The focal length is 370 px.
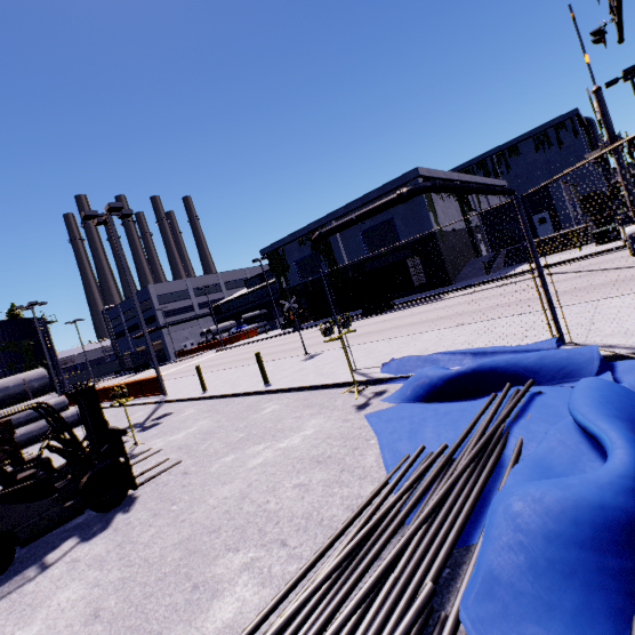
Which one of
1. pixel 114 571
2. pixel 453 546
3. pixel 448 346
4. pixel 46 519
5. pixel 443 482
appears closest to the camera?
pixel 453 546

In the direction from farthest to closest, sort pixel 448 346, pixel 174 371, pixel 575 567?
1. pixel 174 371
2. pixel 448 346
3. pixel 575 567

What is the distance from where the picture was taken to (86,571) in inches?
184

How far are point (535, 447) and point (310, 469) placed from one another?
9.97ft

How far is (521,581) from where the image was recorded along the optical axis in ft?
8.01

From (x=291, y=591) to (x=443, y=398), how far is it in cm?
420

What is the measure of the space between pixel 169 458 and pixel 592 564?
7.78 m

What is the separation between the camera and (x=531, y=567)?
8.10ft

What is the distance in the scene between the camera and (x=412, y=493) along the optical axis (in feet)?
13.8

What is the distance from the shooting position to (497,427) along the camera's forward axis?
4.64 m

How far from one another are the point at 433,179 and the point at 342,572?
33735 mm

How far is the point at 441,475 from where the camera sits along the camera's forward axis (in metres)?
4.35

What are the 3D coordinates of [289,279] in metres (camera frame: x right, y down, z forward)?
(-3.60, -4.82, 45.24)

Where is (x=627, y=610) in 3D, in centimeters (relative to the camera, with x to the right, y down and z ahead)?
(179, 169, 227)

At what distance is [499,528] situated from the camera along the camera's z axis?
273cm

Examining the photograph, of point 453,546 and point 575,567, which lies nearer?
point 575,567

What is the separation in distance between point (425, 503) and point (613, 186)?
7118 centimetres

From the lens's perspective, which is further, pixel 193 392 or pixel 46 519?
pixel 193 392

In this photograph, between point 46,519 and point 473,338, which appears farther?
point 473,338

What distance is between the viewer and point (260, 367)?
13013 mm

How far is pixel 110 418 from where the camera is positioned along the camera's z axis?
17.7m

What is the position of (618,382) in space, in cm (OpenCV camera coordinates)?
(419, 89, 538)

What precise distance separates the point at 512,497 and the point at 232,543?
317 centimetres
